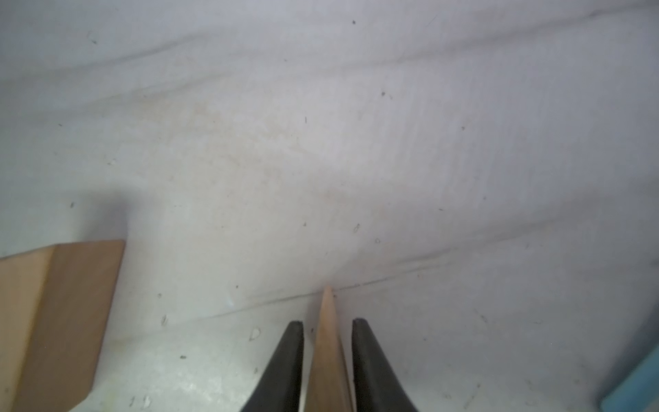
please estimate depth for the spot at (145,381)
Approximately 104 millimetres.

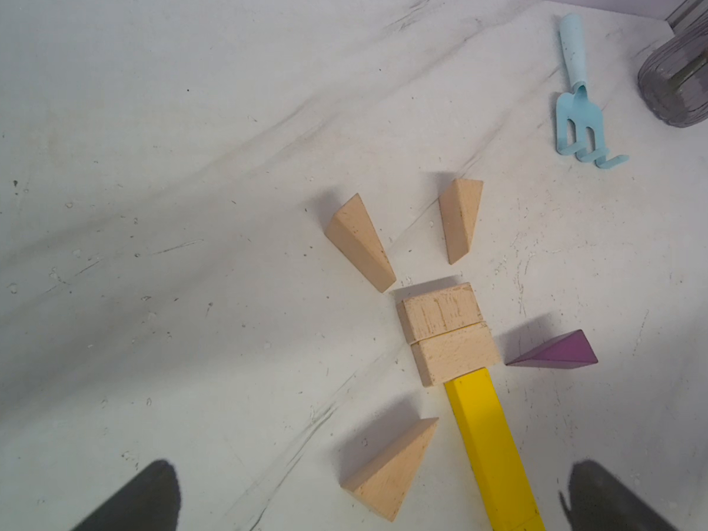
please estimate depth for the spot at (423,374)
Approximately 274 millimetres.

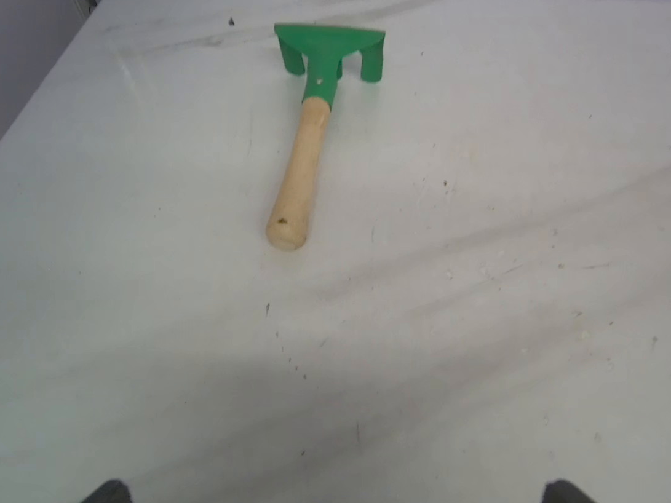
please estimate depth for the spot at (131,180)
Approximately 262 millimetres.

